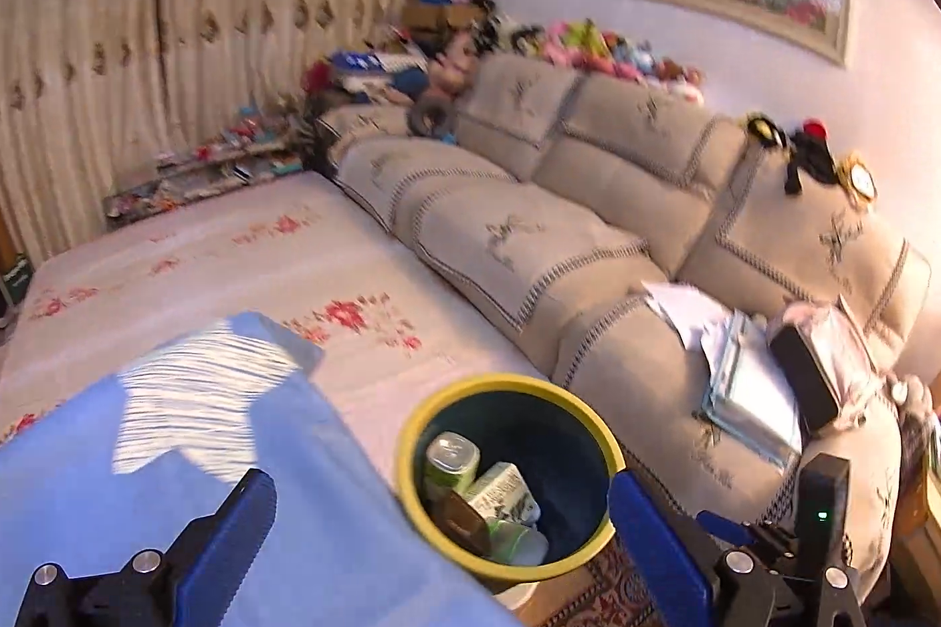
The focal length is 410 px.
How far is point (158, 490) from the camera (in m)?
0.273
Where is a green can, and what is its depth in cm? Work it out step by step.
Location: (449, 466)
Edge pixels: (442, 498), (458, 434)
Size in the image = √((458 − 442)² + (498 − 434)²) = 66 px
Physical size ≈ 7.4 cm
Depth = focal length × physical size ÷ size in the image = 410 × 7.4 ÷ 66 = 46.0 cm
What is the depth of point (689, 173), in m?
1.073
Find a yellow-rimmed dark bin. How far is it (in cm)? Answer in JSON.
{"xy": [532, 424], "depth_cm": 48.2}
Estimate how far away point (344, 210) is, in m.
1.800
